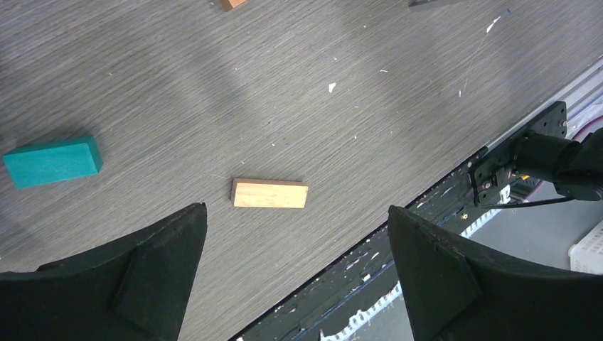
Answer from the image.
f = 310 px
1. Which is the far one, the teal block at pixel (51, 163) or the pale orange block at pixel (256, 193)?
The pale orange block
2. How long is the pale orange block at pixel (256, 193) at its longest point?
About 7.6 centimeters
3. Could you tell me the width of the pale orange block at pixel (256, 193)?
About 2.7 centimeters
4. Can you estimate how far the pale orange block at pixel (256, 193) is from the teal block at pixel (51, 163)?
About 15.8 centimeters
